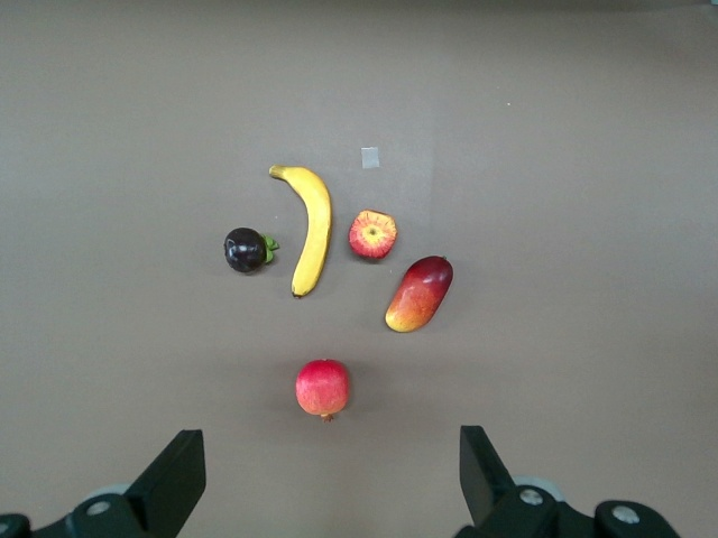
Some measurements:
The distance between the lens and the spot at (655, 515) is 96 mm.
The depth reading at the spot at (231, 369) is 651 mm.
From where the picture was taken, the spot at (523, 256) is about 641 mm away.
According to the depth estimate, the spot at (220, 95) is 626 mm from the camera.
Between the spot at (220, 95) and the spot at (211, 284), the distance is 274 mm.
